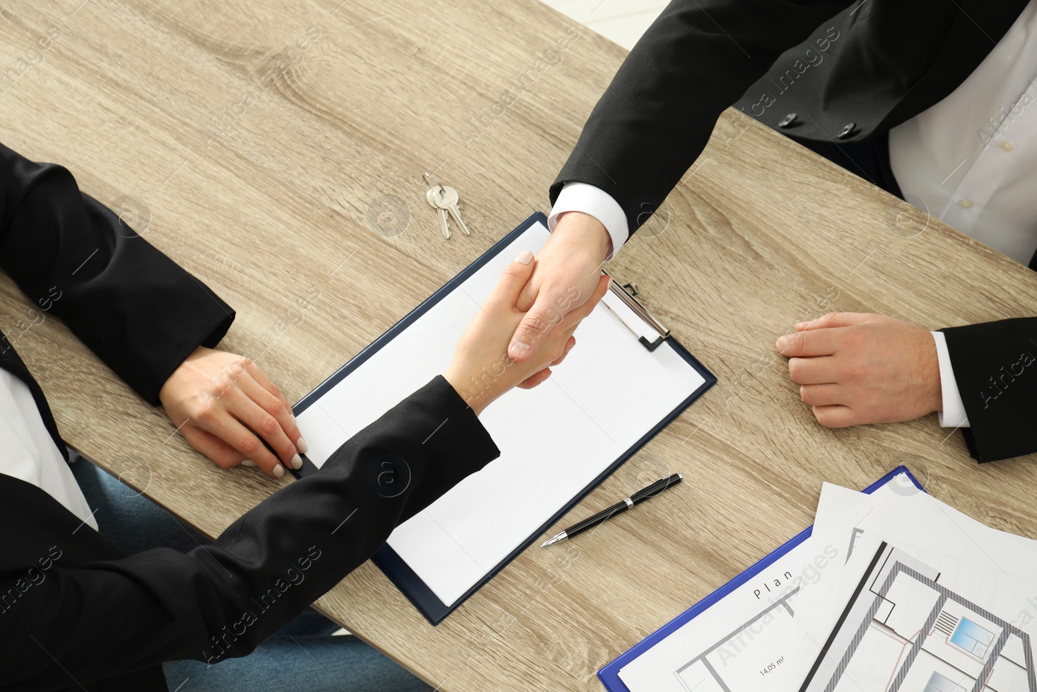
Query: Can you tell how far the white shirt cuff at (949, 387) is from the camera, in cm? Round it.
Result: 77 cm
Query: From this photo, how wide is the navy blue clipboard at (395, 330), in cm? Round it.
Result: 22 cm
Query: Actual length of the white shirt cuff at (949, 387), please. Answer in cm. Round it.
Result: 9 cm
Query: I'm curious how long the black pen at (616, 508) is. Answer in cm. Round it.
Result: 14 cm
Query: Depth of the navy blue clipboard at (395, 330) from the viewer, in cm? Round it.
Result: 78 cm
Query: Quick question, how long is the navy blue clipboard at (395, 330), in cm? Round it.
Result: 33 cm
